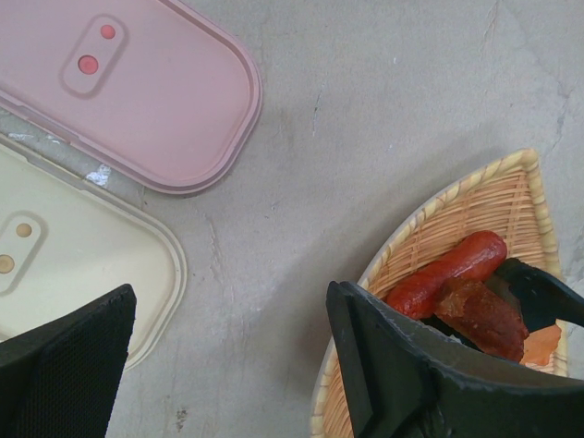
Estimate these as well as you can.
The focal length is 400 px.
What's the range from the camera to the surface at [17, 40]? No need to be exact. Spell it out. eight inches
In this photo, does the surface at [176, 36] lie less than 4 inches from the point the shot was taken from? no
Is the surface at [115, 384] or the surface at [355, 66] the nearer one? the surface at [115, 384]
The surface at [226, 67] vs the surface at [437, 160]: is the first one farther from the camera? no
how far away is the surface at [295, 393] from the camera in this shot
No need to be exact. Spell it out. eleven inches
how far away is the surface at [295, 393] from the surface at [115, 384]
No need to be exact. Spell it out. seven inches
